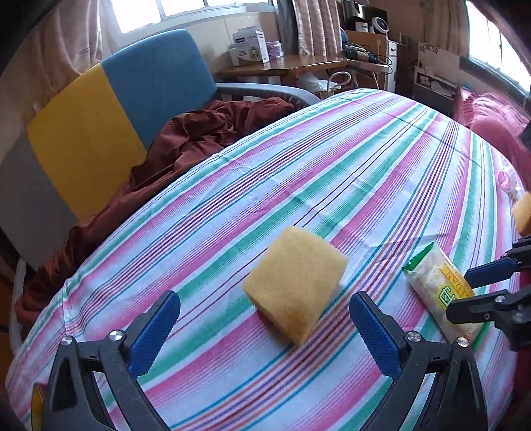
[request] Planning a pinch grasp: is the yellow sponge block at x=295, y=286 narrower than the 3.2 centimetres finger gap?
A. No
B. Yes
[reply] A
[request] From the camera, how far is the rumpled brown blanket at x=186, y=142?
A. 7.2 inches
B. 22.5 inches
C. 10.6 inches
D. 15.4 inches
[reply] D
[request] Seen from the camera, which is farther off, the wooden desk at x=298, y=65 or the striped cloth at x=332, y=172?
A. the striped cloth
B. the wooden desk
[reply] B
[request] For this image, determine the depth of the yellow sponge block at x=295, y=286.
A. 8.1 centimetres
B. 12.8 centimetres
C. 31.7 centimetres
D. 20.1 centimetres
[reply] B
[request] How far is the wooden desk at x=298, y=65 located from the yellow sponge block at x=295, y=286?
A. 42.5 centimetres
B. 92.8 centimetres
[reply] B
